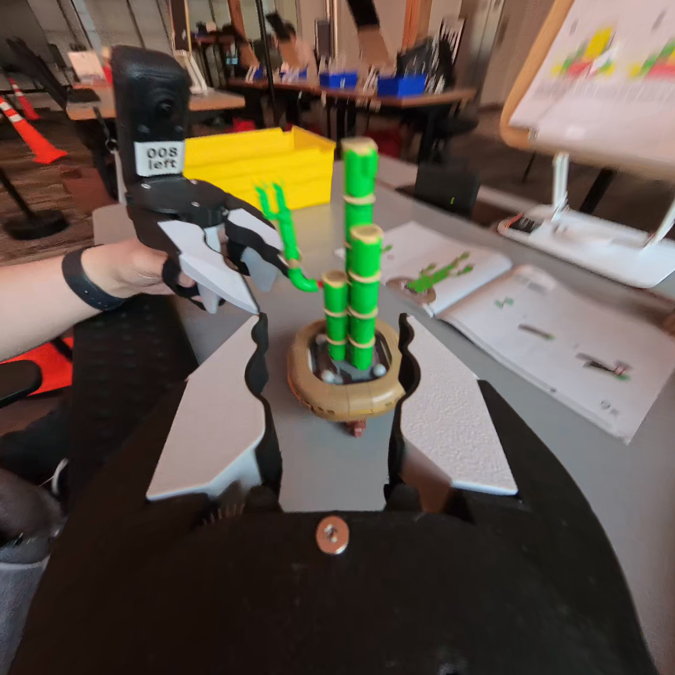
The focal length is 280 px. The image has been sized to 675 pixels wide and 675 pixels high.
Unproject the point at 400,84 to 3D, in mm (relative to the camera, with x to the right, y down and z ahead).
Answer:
(414, -1670, 1870)

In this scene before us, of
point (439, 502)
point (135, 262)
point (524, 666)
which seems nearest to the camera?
point (524, 666)

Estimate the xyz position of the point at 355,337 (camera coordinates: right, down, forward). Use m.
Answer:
(0.012, 0.000, 0.192)

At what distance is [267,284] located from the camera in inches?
10.45

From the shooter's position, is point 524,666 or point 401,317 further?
point 401,317

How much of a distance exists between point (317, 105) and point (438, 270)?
469.3cm

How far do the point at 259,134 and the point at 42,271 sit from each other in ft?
1.755

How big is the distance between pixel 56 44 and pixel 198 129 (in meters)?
3.798

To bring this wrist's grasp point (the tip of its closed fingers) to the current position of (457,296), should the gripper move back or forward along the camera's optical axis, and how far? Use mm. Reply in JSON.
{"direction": "forward", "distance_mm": 201}

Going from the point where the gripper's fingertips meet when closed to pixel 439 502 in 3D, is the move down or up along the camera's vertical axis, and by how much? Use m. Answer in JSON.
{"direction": "down", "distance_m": 0.052}

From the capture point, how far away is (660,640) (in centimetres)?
14.8

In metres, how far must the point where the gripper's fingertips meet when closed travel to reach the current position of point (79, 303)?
0.297

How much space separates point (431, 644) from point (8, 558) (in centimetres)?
30.6

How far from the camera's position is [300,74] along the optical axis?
3086 mm

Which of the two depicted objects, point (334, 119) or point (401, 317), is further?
point (334, 119)

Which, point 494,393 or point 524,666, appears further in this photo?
point 494,393

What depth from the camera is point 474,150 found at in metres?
3.751

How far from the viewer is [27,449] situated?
0.330 meters

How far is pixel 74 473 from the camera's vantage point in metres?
0.193

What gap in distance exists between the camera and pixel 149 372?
0.253m

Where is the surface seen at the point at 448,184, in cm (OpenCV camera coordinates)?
(21.7, -29.9, 55.5)

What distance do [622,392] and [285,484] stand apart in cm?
30.4

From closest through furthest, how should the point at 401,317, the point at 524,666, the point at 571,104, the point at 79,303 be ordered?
the point at 524,666 → the point at 401,317 → the point at 79,303 → the point at 571,104

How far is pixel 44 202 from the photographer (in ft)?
8.618

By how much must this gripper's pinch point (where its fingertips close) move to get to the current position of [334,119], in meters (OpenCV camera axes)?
(-0.044, -2.973, 3.730)

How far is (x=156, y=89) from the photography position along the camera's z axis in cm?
18.7

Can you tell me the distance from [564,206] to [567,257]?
138 millimetres
